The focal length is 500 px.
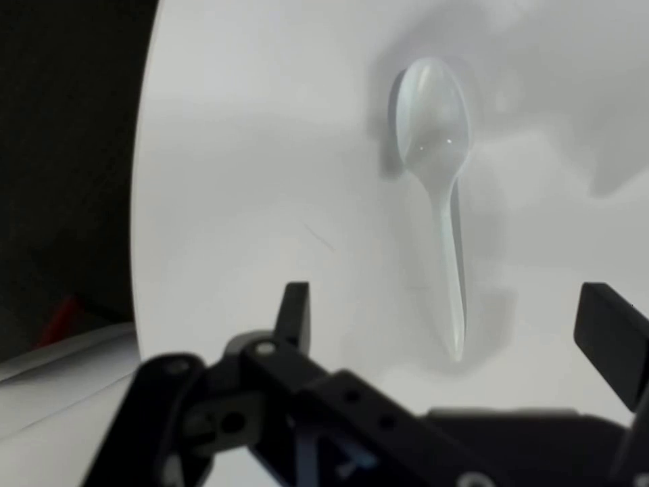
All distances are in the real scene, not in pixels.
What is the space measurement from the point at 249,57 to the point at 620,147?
0.16 metres

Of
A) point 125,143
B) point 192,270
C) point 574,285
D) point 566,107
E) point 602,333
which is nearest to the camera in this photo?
point 602,333

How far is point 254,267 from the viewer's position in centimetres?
25.2

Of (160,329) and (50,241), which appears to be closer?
(160,329)

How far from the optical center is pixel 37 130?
3.489 feet

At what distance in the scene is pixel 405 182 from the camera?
22.5cm

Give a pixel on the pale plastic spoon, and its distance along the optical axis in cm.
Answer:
(441, 202), 22.5 cm

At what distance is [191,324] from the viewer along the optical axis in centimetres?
26.9

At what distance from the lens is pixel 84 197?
3.587 feet

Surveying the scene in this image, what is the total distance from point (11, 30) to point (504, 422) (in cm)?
120.2

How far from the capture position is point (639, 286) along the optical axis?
22.3 centimetres

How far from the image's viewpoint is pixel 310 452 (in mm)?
97

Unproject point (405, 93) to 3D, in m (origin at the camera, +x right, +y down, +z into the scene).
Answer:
(0.035, -0.064, 0.212)

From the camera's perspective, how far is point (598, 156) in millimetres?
208

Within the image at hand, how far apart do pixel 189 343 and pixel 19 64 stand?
1.01 m

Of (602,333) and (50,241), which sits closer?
(602,333)

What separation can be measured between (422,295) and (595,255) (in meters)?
0.08

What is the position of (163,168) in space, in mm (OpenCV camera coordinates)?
(-77, -36, 243)
